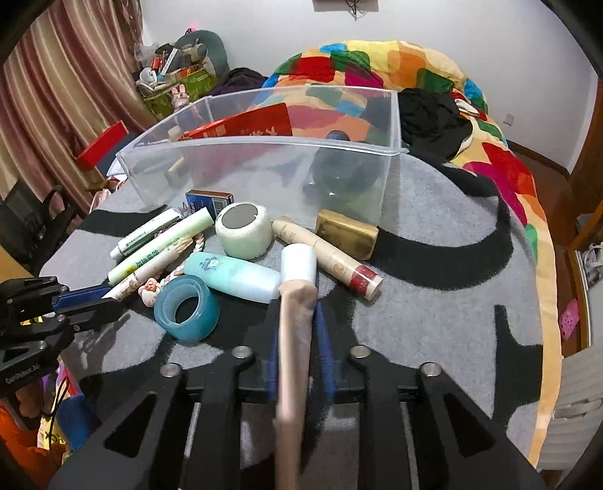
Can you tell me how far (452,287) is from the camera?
128mm

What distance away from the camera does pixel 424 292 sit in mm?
129

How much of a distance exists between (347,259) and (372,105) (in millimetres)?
187

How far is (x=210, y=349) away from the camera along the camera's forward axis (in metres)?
0.119

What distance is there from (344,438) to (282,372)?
0.051m

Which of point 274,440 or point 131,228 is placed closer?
point 274,440

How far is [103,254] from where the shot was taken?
0.188 metres

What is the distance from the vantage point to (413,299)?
0.419 feet

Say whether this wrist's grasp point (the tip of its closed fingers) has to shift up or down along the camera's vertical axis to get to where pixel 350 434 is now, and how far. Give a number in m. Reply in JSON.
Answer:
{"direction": "down", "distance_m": 0.053}

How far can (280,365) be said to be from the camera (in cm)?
8.5

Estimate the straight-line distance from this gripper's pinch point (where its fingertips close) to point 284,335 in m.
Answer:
0.036

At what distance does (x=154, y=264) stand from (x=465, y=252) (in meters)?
0.233

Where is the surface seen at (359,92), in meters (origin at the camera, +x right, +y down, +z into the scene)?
(0.068, -0.169, 0.202)

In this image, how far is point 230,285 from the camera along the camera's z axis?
0.441 feet

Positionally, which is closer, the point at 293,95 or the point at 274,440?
the point at 274,440

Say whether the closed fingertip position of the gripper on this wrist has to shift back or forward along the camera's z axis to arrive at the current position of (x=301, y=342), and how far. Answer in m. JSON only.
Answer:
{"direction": "back", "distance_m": 0.030}

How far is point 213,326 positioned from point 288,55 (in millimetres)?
1837

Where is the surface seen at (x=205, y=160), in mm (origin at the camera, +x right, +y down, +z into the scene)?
(-66, -65, 151)

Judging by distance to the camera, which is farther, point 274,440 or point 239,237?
point 239,237

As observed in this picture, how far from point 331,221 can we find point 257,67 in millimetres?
1881

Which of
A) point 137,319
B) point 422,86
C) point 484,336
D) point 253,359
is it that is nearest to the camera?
point 253,359

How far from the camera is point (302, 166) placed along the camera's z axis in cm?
12.9

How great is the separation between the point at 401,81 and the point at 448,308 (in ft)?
2.609

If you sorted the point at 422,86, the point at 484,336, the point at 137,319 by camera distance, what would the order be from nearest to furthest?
1. the point at 484,336
2. the point at 137,319
3. the point at 422,86

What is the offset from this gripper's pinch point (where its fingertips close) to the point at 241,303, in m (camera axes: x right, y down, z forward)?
(-0.035, -0.004, 0.008)

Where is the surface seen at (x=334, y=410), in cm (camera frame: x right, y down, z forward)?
(1.9, 7.9, 9.4)

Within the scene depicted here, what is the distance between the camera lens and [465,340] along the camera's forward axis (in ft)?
0.342
